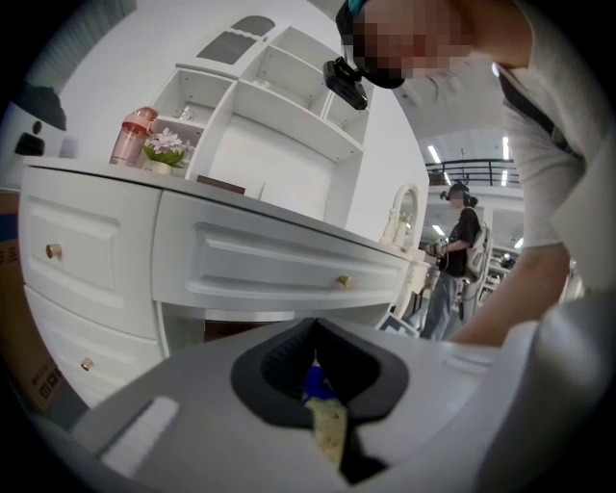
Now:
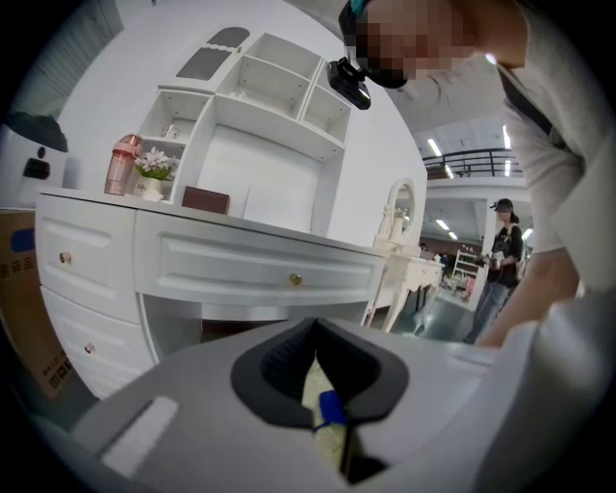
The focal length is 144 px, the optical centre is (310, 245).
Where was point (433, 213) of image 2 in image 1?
[430, 218]
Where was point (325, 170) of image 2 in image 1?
[339, 171]
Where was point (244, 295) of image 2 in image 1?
[293, 300]
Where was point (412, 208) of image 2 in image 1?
[415, 213]
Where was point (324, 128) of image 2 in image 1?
[342, 129]
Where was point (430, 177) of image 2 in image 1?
[431, 183]
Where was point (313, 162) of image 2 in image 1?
[327, 161]
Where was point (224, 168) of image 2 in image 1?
[238, 160]
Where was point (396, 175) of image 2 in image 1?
[401, 180]
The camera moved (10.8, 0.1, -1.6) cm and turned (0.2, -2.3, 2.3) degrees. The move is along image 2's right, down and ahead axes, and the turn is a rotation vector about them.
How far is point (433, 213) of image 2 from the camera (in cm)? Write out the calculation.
In image 1: (430, 218)
Lens distortion: too large to triangulate
Depth by eye ≈ 422.8 cm
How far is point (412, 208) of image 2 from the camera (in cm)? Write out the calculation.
In image 1: (415, 213)
Lens distortion: too large to triangulate
Depth by eye ≈ 149.2 cm
